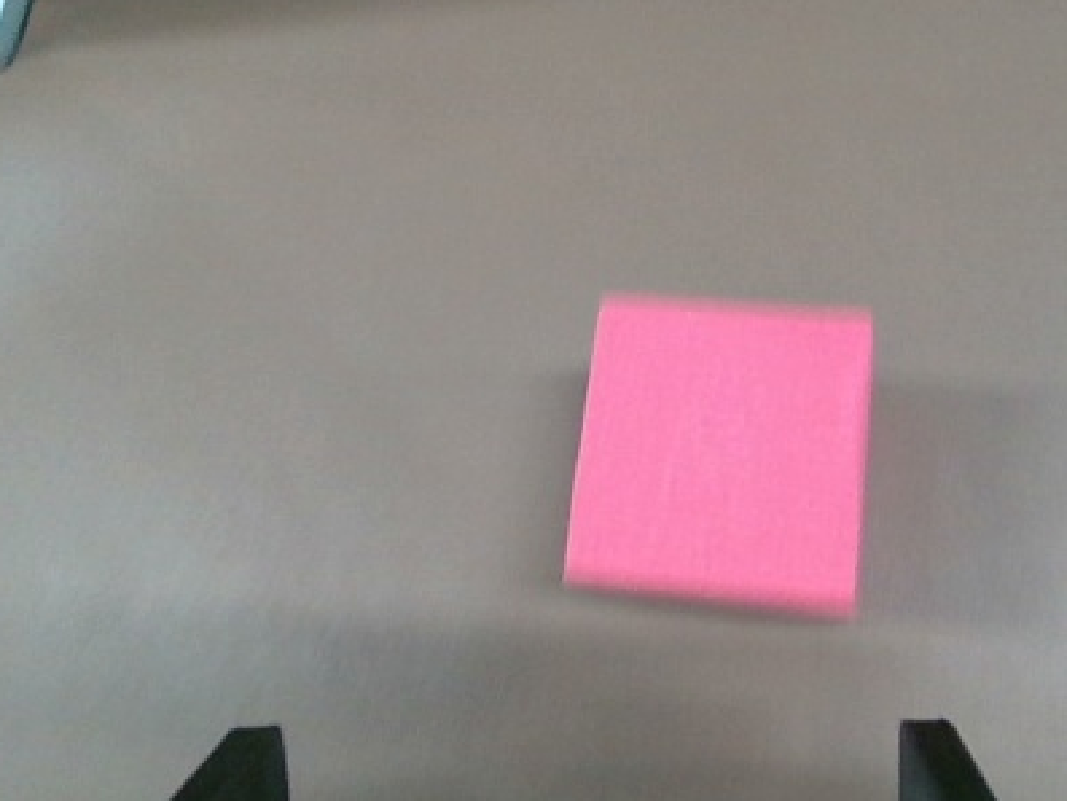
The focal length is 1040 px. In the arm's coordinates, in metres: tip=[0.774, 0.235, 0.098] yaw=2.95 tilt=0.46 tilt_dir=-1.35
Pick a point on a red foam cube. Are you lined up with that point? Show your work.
Red foam cube: pixel (721, 452)
Going straight down, the gripper lands at: (697, 716)
Offset right in the picture ≈ 0.016 m
Offset up in the picture ≈ 0.054 m
Picture right, in the arm's axes = (cos(yaw), sin(yaw)) = (cos(2.95), sin(2.95)) = (-0.982, 0.190)
Picture up, in the arm's axes = (-sin(yaw), cos(yaw)) = (-0.190, -0.982)
Move = offset right × picture right + offset up × picture up = 0.016 × (-0.982, 0.190) + 0.054 × (-0.190, -0.982) = (-0.026, -0.050) m
Target = tip + move = (0.774, 0.235) + (-0.026, -0.050) = (0.748, 0.185) m
Distance to move = √((-0.026)² + (-0.050)²) = 0.056 m
Lined up (within 0.02 m)? 0.056 ≥ 0.02, so no
